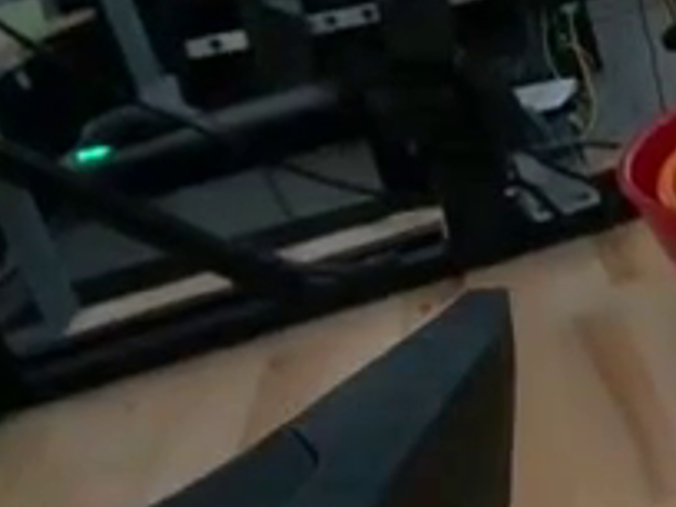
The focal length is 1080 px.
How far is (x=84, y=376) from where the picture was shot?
781 millimetres

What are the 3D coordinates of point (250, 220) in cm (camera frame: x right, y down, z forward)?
(-6.4, -2.8, 89.1)

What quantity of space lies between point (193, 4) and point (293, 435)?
0.547m

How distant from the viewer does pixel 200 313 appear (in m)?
0.792

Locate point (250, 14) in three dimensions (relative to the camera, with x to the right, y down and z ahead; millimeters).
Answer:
(-43, -124, 575)

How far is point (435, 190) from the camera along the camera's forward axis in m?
0.742

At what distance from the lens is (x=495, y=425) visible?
0.094m

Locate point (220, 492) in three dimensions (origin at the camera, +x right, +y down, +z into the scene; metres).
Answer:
(-0.007, 0.014, 0.071)

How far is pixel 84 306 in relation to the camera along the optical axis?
912mm

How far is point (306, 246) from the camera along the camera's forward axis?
2.799 ft

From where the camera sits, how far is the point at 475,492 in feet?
0.289

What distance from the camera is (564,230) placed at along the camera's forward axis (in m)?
0.734

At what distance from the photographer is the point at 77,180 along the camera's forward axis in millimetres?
777
